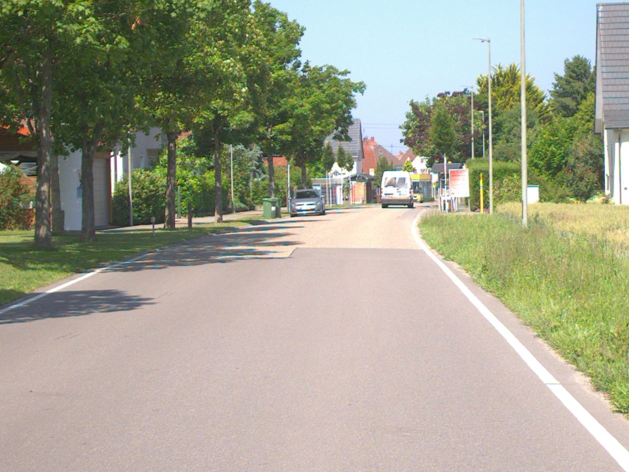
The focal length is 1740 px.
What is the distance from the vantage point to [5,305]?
2288 cm

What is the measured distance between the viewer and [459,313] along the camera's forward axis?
20068mm

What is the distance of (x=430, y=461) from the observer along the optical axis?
9.52m

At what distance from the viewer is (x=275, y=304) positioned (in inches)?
851

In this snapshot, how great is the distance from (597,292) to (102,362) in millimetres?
6357

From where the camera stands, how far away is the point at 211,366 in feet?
46.8

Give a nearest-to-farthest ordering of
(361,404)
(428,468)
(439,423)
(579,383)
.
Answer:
(428,468)
(439,423)
(361,404)
(579,383)

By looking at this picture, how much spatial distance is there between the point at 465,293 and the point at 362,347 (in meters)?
7.93

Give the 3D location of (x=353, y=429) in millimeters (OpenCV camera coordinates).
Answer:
(245, 1191, 10819)

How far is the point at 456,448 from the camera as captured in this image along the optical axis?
9.97 metres

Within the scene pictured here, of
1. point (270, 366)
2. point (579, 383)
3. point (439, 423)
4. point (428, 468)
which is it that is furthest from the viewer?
point (270, 366)

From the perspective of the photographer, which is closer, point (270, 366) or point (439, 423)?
point (439, 423)

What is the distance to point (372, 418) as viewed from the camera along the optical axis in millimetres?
11227

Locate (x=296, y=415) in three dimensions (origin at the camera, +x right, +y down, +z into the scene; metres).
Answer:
(-0.12, 1.17, 11.41)

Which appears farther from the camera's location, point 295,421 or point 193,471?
point 295,421

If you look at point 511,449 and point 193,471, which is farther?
point 511,449

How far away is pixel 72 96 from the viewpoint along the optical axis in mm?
44457

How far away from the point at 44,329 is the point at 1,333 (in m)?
0.63

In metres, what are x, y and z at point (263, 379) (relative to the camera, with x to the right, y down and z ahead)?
(-0.40, 1.10, 13.48)

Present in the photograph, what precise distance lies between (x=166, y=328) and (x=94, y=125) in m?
28.8

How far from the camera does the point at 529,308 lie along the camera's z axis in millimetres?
20454

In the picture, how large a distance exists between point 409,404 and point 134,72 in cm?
2841

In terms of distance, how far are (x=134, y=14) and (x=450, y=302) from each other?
12.9m
